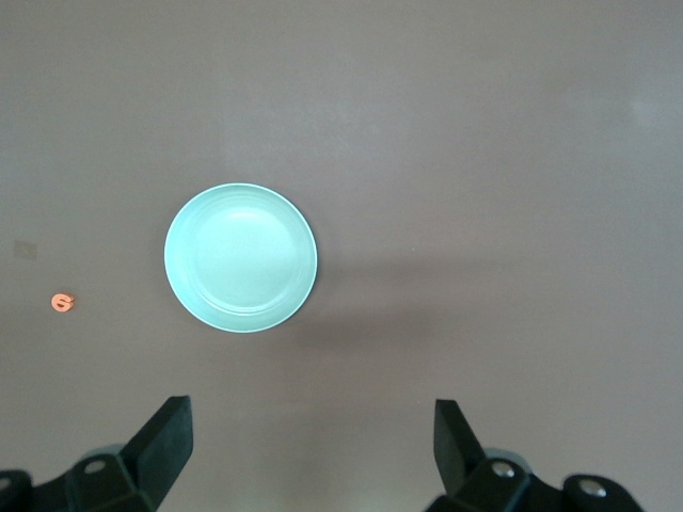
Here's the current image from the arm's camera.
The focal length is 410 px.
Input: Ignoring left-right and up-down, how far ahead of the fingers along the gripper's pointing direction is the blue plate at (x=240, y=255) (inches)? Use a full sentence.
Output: The forward distance from the fingertips along the tool axis to the blue plate at (x=240, y=255) is 15.8 inches.
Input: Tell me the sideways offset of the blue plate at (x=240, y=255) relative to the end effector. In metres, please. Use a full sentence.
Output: Relative to the jaws, the side-to-side position of the blue plate at (x=240, y=255) is 0.125 metres to the left.
